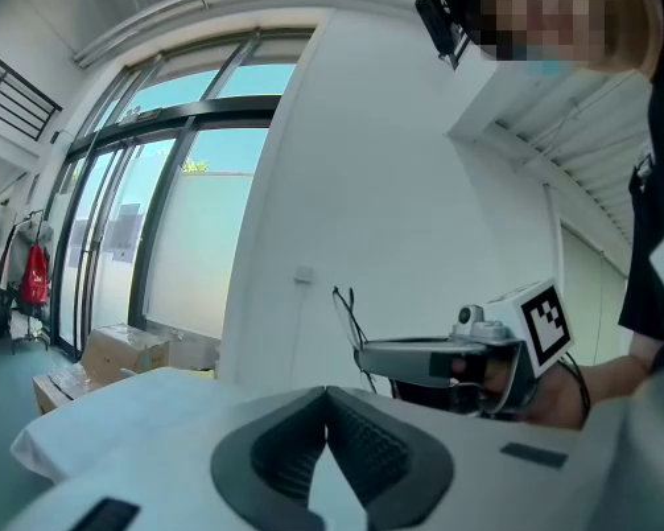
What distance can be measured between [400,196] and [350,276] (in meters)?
0.562

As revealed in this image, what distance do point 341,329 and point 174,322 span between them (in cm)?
132.1

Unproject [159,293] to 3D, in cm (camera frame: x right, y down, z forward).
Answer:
(-140.9, 19.3, 129.9)

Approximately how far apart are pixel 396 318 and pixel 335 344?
34.6 cm

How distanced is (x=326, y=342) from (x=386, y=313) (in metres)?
0.344

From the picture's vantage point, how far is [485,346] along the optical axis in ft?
0.435

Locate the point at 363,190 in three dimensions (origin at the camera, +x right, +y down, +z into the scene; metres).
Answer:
(0.179, -0.426, 1.112)

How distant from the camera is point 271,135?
1137 millimetres

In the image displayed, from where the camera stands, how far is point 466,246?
1.094 meters

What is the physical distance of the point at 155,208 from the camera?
52.68 inches

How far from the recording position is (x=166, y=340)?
1031mm

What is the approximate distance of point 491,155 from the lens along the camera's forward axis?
1251 millimetres

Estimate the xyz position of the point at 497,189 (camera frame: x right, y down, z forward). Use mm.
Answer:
(1182, -579, 1192)

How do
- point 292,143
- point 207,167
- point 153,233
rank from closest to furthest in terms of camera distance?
point 292,143 → point 153,233 → point 207,167

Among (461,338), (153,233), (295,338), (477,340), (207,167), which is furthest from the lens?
(207,167)

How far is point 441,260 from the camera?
1067 millimetres

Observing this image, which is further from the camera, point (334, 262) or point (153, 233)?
point (153, 233)

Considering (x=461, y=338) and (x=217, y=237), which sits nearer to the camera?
(x=461, y=338)

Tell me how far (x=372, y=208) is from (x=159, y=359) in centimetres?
159.5

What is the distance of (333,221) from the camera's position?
3.513ft

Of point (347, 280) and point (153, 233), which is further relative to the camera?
point (153, 233)

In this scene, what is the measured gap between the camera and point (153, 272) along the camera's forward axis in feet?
4.338

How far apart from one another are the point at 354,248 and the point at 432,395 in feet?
3.045
